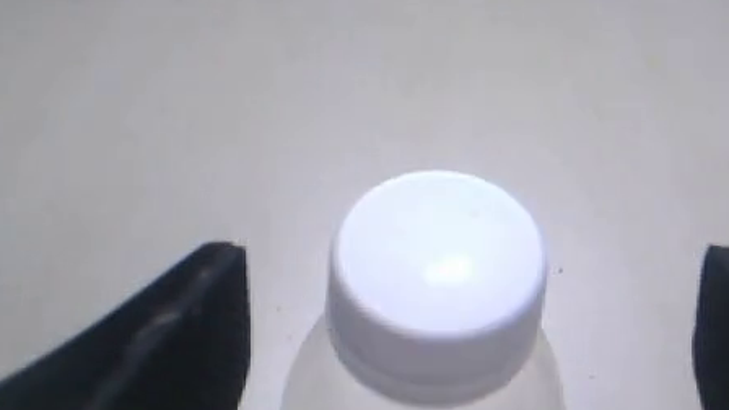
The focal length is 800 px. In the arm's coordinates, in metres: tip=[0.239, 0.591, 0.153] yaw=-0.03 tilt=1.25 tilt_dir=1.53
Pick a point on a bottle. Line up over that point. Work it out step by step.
Bottle: at (425, 405)
Going straight down, the gripper lands at: (476, 328)
Gap right in the picture ≈ -0.007 m
Gap up in the picture ≈ -0.004 m
Picture right, in the arm's axes = (cos(yaw), sin(yaw)) = (cos(-0.03), sin(-0.03)) = (1.000, -0.030)
Picture up, in the arm's axes = (-sin(yaw), cos(yaw)) = (0.030, 1.000)
Move = gap right × picture right + gap up × picture up = -0.007 × (1.000, -0.030) + (-0.004) × (0.030, 1.000) = (-0.007, -0.004) m
Goal = tip + move = (0.239, 0.591) + (-0.007, -0.004) = (0.232, 0.587) m
Distance to move = √((-0.007)² + (-0.004)²) = 0.008 m
Lined up to begin with (within 0.02 m)? 0.008 < 0.02, so yes
